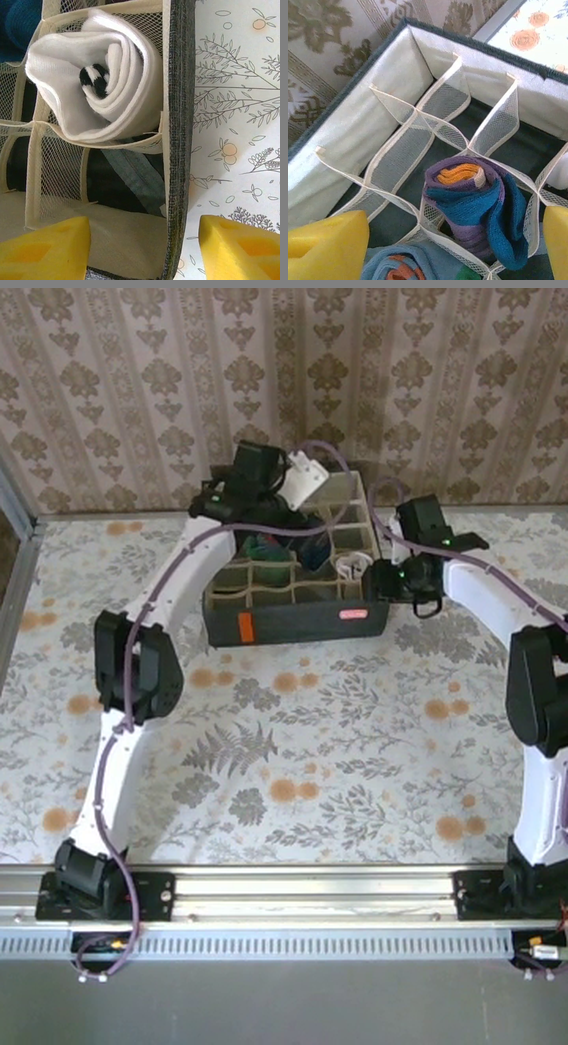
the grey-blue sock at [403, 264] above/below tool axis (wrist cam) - 84 mm down
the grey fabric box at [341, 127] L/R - Left
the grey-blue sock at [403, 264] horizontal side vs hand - Left
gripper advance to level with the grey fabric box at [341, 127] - 139 mm
